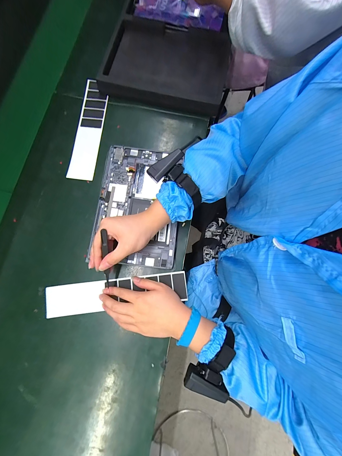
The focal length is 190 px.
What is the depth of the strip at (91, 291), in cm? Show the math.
Opposite edges: (45, 303), (186, 285)
Actual span ~ 27.9 cm
Span in the image = sqrt((186 - 45)**2 + (303 - 285)**2) = 142 px
Depth = focal length * actual span / span in the image = 190 * 27.9 / 142 = 37.3 cm
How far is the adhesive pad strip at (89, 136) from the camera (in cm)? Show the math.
Opposite edges: (95, 80), (73, 179)
Actual span ~ 24.0 cm
Span in the image = sqrt((95 - 73)**2 + (179 - 80)**2) = 101 px
Depth = focal length * actual span / span in the image = 190 * 24.0 / 101 = 45.1 cm
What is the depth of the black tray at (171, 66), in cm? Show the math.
Opposite edges: (106, 55), (226, 77)
Actual span ~ 30.6 cm
Span in the image = sqrt((226 - 106)**2 + (77 - 55)**2) = 122 px
Depth = focal length * actual span / span in the image = 190 * 30.6 / 122 = 47.7 cm
